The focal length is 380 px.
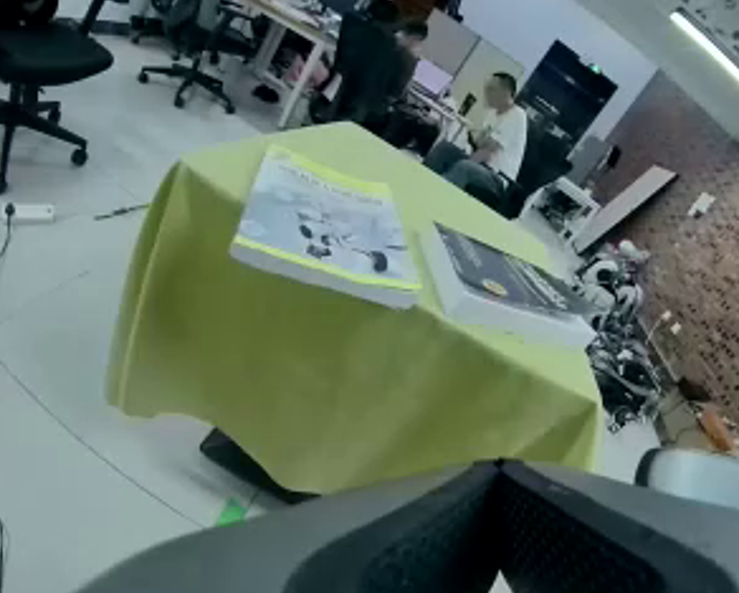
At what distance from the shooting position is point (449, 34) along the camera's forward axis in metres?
5.34

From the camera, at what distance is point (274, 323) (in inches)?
19.37

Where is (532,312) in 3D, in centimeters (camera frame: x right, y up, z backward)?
(20.4, -2.2, -45.2)

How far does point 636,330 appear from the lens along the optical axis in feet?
10.51

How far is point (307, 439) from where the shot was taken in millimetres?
573

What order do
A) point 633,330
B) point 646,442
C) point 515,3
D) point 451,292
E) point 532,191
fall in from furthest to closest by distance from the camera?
point 515,3 > point 633,330 > point 532,191 > point 646,442 > point 451,292

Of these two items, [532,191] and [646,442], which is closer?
[646,442]

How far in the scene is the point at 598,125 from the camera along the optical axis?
22.302 feet

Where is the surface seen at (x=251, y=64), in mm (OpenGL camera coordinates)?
(-1294, 2279, -3614)

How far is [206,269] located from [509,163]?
2506 mm

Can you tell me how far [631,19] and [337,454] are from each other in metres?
4.65

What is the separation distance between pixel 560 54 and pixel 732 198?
567.7 cm

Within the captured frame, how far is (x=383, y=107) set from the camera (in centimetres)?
225.7

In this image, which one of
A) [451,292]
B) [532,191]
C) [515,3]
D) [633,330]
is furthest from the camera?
[515,3]

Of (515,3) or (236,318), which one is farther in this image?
(515,3)

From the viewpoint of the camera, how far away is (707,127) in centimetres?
357.7

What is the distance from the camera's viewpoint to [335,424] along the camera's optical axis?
21.45 inches

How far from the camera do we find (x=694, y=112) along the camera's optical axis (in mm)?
4065

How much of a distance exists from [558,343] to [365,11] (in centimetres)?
228.2

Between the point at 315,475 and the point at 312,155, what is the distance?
51.6 centimetres

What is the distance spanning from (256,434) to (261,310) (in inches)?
8.87

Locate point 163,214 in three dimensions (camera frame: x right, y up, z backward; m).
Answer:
(-0.258, 0.097, -0.471)

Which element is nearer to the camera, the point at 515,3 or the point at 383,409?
the point at 383,409
